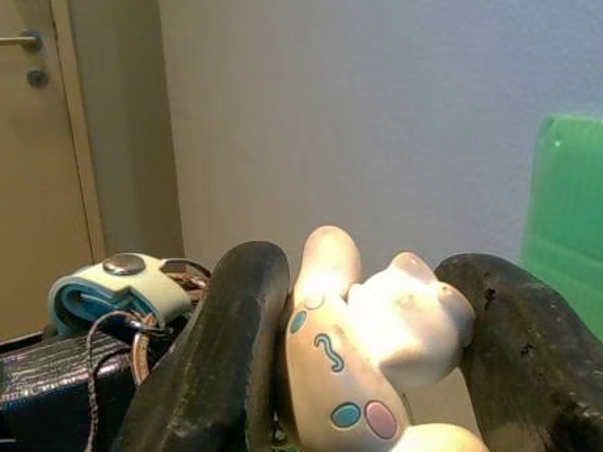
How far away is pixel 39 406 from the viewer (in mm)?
134

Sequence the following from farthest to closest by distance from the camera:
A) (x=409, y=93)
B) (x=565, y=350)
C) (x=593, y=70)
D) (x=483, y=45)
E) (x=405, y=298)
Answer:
(x=409, y=93), (x=483, y=45), (x=593, y=70), (x=405, y=298), (x=565, y=350)

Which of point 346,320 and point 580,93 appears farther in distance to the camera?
point 580,93

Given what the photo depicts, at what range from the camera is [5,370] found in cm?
13.9

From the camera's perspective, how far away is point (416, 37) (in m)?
0.244

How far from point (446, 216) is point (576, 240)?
0.076m

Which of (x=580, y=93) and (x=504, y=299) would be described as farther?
(x=580, y=93)

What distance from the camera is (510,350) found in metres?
0.070

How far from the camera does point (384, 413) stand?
7.2 centimetres

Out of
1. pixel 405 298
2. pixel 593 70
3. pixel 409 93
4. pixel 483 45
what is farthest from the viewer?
pixel 409 93

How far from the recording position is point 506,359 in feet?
0.231

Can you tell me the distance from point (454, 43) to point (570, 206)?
9.3 centimetres

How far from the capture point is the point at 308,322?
0.080m

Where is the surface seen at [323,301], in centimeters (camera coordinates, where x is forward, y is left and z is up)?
(8.3, -0.3, -1.2)

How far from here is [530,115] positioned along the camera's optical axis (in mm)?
186

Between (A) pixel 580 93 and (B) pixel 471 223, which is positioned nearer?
(A) pixel 580 93

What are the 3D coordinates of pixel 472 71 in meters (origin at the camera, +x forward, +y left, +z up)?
(0.212, -0.070, 0.064)

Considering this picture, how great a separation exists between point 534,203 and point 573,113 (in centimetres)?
3.4

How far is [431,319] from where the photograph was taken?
8.0 centimetres

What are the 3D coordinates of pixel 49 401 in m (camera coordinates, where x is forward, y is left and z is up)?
(0.134, 0.066, -0.046)
